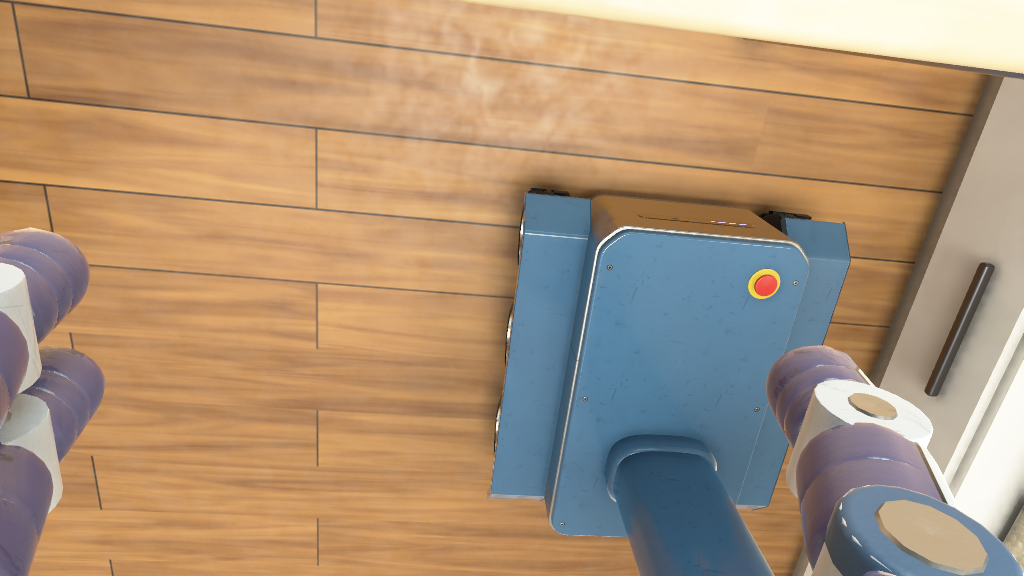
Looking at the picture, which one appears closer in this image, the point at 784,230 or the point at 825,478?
the point at 825,478

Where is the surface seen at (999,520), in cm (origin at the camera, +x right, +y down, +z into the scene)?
(85.2, 40.7, 113.0)

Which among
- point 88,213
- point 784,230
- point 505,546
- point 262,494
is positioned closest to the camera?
point 784,230

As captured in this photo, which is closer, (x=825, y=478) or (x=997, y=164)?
(x=825, y=478)

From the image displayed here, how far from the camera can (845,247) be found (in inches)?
40.38

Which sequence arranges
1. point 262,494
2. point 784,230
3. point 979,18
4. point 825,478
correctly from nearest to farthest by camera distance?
point 825,478
point 979,18
point 784,230
point 262,494

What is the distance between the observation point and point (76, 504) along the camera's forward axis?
134.4 centimetres

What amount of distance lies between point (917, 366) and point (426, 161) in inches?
37.86

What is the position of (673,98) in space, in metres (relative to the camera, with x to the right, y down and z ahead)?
(0.273, -0.320, 1.091)

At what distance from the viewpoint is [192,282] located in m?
1.16

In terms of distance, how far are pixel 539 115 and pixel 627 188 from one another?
20.5 cm

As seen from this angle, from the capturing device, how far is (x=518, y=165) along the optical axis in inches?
44.06

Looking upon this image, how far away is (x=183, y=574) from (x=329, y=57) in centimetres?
117.4

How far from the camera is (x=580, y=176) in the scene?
1.14m

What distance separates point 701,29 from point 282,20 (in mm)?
841

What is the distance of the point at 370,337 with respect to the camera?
1.23 meters

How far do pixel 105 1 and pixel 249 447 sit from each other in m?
0.83

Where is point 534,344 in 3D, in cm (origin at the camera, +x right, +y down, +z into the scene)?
(3.6, 9.1, 103.6)

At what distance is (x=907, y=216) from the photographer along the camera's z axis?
47.63 inches

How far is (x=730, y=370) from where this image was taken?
1.00 meters

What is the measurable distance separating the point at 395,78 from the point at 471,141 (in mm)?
158

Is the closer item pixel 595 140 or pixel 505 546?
pixel 595 140

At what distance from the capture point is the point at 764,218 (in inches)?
44.47
